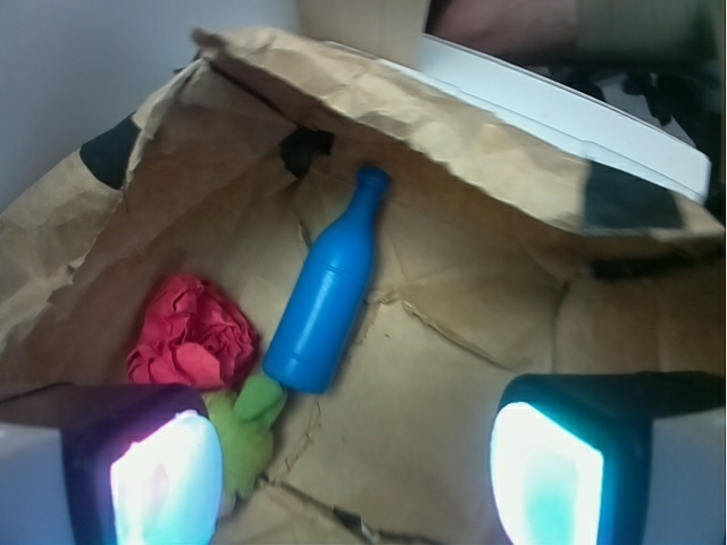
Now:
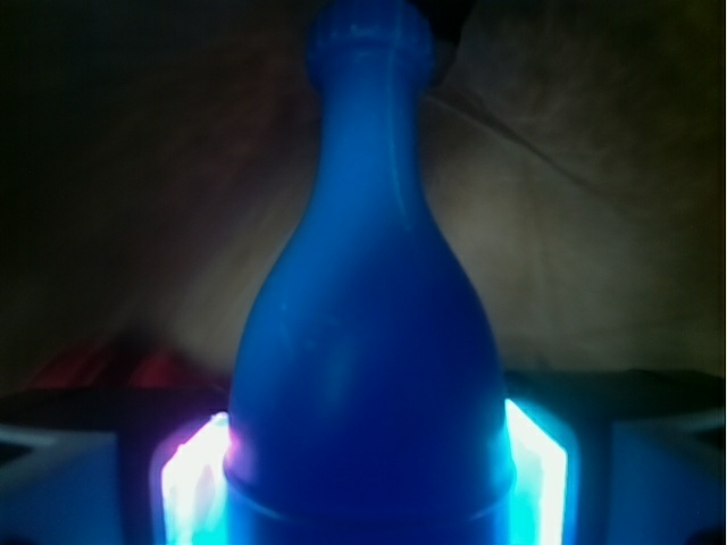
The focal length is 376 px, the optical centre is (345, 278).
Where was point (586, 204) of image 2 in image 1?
[408, 215]
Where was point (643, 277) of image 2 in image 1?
[441, 245]
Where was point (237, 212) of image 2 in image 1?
[238, 245]
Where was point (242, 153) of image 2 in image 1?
[237, 215]
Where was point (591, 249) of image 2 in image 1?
[414, 236]
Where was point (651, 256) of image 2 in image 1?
[443, 234]
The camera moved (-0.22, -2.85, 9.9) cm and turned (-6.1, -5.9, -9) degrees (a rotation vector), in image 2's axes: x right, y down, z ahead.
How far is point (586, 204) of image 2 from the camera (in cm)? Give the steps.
Match in image 1: (408, 215)
Lens distortion: too large to triangulate
Estimated depth ≈ 9.5 cm
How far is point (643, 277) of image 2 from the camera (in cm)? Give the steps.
Match in image 1: (441, 245)
Lens distortion: too large to triangulate
Estimated depth ≈ 9.2 cm
